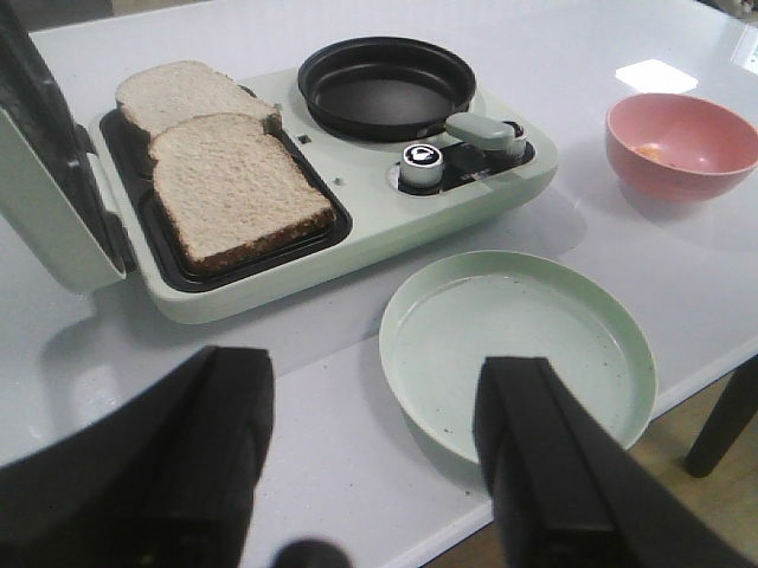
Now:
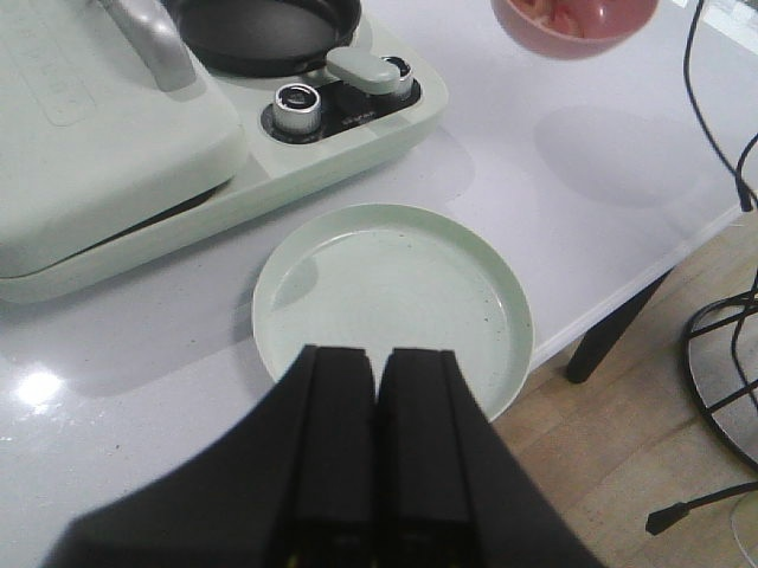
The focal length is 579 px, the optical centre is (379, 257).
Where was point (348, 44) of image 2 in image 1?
[466, 111]
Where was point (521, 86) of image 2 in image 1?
hidden
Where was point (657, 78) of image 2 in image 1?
out of view
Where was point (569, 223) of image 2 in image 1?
[687, 276]
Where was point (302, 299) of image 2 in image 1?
[423, 336]
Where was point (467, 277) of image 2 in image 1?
[583, 323]
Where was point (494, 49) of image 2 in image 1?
[601, 118]
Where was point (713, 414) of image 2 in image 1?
out of view
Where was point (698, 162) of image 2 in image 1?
out of view
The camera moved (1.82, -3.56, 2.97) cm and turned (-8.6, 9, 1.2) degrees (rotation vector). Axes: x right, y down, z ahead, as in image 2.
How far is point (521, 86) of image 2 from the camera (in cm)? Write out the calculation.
Same point in image 1: hidden, so can't triangulate
Depth: about 58.1 cm
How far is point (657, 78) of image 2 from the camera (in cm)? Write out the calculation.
Same point in image 1: out of view, so can't triangulate
Depth: about 62.3 cm
